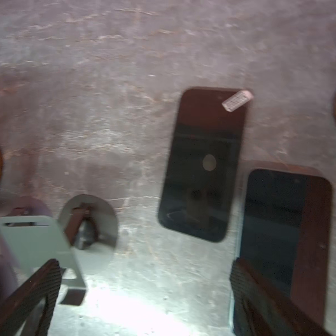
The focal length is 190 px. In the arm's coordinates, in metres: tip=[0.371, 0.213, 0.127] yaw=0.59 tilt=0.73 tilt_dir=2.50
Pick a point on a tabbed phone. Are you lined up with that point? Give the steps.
Tabbed phone: pixel (200, 166)
Spot straight below the gripper: (171, 236)
Error right in the image ≈ 0.033 m
Error up in the image ≈ 0.068 m
Image right, in the arm's axes = (cos(yaw), sin(yaw)) = (cos(0.59), sin(0.59)) = (0.831, 0.556)
Image up, in the arm's axes = (-sin(yaw), cos(yaw)) = (-0.556, 0.831)
Move = error right × image right + error up × image up = 0.033 × (0.831, 0.556) + 0.068 × (-0.556, 0.831) = (-0.010, 0.075) m
Target = tip + move = (0.371, 0.213) + (-0.010, 0.075) = (0.361, 0.288) m
Distance to move = √((-0.010)² + 0.075²) = 0.076 m
Lined up (within 0.02 m)? 0.076 ≥ 0.02, so no
